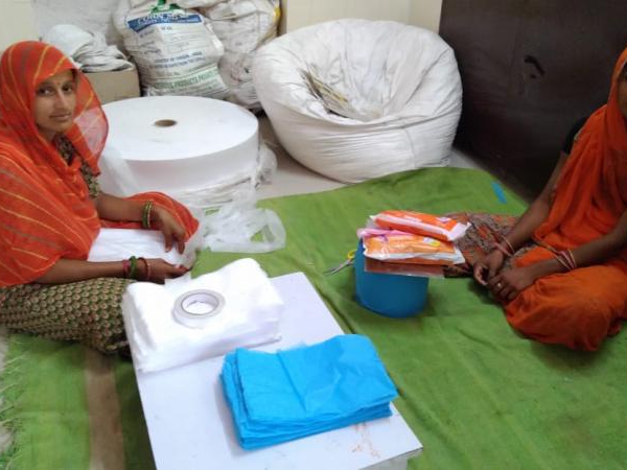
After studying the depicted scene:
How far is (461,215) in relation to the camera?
2076 millimetres

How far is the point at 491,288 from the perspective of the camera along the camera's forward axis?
178 centimetres

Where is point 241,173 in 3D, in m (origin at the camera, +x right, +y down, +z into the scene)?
(-0.30, -0.25, 2.37)

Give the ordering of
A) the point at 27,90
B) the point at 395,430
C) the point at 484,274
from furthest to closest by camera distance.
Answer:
the point at 484,274
the point at 27,90
the point at 395,430

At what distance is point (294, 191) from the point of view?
2.49 meters

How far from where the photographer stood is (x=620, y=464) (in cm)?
130

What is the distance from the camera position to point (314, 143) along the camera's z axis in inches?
98.3

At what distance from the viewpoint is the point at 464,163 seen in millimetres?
2822

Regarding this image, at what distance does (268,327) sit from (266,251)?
0.80m

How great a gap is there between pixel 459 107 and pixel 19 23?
2029 millimetres

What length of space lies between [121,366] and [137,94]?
1809 mm

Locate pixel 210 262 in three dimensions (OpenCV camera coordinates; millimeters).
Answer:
(-348, 94, 1932)

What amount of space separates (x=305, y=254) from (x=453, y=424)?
2.76 feet

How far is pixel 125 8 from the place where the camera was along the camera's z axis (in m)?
2.92

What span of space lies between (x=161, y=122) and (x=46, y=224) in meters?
1.05

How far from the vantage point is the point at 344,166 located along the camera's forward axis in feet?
8.22

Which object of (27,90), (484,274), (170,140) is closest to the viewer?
(27,90)

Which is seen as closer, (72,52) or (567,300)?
(567,300)

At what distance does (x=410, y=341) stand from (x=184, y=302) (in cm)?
70

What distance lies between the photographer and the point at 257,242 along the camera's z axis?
2.06 metres

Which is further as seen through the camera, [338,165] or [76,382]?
[338,165]

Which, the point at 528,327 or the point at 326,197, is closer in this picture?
the point at 528,327

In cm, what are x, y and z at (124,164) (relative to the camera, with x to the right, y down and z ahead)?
(-69, -26, 210)
